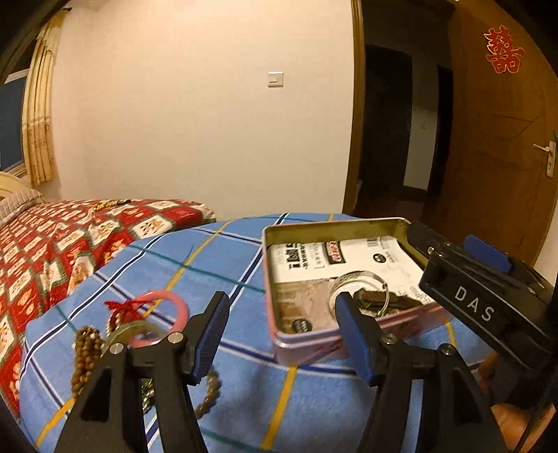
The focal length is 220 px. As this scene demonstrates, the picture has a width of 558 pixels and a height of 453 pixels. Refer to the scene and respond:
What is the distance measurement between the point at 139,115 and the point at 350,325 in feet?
5.758

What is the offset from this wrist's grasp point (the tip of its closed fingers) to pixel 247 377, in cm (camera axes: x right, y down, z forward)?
(-2.7, 7.2, 1.1)

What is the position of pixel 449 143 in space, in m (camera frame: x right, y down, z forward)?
(2.362, -1.364, 2.098)

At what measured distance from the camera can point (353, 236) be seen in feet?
0.920

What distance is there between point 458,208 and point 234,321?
5.012ft

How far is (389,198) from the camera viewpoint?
2.451 m

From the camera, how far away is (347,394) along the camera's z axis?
12.8 centimetres

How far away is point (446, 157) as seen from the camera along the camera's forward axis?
2215mm

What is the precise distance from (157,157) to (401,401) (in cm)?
167.7

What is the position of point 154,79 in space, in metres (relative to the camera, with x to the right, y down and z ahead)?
(-0.876, -1.110, 0.971)

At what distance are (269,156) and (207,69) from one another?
714 millimetres

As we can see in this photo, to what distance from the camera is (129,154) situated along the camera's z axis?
127.6cm

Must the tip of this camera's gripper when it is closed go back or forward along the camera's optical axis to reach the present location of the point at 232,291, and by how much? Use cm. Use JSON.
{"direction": "forward", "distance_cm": 9.3}

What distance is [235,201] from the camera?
139.1 centimetres

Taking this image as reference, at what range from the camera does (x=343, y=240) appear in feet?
0.922

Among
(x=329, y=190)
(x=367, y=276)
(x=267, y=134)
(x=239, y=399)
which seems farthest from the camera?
(x=329, y=190)

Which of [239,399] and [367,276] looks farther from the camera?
[367,276]

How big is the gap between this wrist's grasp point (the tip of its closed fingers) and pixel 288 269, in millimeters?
121

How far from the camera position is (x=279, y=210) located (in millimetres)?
1390

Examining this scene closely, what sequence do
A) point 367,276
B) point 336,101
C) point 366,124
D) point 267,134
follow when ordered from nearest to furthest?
point 367,276, point 336,101, point 267,134, point 366,124

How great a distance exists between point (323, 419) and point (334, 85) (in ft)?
4.312

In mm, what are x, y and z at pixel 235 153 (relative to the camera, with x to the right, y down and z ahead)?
(-282, -533, 1224)

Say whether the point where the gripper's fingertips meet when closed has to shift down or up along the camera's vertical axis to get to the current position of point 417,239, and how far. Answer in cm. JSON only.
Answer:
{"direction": "up", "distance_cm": 3.5}

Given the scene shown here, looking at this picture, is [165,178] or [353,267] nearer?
[353,267]

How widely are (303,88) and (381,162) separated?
1.964 meters

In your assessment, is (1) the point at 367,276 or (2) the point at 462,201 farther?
(2) the point at 462,201

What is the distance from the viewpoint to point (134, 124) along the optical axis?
114.9 centimetres
